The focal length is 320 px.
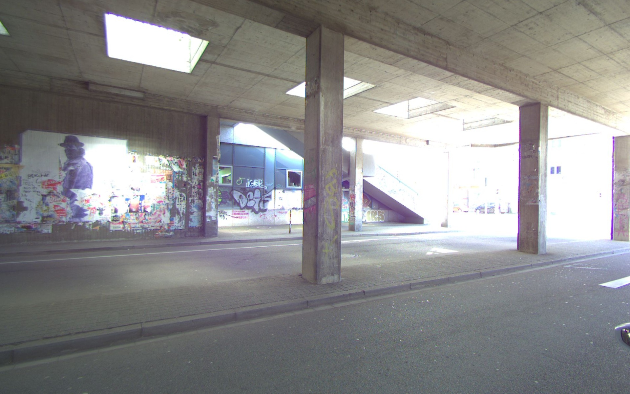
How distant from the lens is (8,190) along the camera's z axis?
948cm

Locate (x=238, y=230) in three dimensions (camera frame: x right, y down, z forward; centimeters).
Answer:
(-336, 129, 1369)

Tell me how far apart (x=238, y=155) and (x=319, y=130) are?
39.9 ft

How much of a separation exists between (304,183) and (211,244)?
635cm

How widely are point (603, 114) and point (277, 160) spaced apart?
13.9 meters

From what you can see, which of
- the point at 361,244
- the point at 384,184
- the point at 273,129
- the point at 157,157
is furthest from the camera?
the point at 384,184

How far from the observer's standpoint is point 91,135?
1051cm

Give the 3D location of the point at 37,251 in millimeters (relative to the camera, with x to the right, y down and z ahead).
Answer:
(-7666, 1358, 8858)

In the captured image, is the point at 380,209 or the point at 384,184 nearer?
the point at 384,184

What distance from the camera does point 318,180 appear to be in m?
5.20

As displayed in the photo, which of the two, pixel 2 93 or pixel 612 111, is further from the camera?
pixel 612 111

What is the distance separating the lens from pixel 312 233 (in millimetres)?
5251

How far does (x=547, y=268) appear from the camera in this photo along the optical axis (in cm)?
720

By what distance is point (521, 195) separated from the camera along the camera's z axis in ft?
30.3

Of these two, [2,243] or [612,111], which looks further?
[612,111]

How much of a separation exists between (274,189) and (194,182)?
5926mm

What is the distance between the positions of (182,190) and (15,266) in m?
5.67

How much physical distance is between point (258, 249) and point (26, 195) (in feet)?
23.5

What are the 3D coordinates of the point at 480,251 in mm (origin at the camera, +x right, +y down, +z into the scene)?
(4304, 1330, 8536)

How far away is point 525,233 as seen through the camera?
9116 millimetres

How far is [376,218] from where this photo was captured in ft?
70.5

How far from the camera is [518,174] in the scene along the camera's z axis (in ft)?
30.5

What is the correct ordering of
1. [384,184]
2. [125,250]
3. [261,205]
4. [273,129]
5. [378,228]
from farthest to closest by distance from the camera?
[384,184], [261,205], [378,228], [273,129], [125,250]
